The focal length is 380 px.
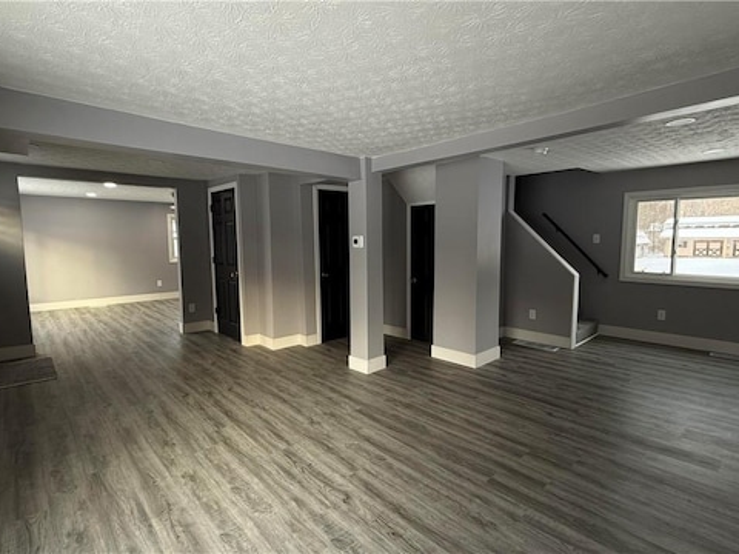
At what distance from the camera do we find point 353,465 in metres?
2.44

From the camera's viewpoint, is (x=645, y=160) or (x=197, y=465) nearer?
(x=197, y=465)

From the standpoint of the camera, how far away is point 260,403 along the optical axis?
338 cm

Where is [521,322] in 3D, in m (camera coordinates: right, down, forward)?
(2.15, 0.64, 5.38)

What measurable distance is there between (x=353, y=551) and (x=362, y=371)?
2372 mm

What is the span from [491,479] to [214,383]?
2779mm

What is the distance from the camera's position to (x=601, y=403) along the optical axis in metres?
3.29

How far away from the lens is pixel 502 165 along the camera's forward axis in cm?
447

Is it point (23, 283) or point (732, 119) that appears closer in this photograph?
point (732, 119)

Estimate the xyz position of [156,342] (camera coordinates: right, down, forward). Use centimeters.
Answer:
(-301, 92, 540)

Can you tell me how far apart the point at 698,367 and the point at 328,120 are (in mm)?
4698

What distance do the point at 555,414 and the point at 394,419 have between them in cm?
130

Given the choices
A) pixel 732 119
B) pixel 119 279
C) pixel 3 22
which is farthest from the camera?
pixel 119 279

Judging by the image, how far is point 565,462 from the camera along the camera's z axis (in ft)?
8.00

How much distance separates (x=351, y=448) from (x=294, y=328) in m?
2.77

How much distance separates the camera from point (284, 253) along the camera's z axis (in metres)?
5.02

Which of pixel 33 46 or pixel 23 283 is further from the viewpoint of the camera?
pixel 23 283

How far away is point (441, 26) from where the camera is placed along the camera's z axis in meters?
1.53

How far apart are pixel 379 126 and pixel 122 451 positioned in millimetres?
2920

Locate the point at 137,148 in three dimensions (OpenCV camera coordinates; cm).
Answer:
(-151, -84, 249)

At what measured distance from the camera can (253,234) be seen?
513 cm

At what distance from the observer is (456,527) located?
191 cm

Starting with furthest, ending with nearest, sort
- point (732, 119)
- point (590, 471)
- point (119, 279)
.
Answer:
point (119, 279)
point (732, 119)
point (590, 471)
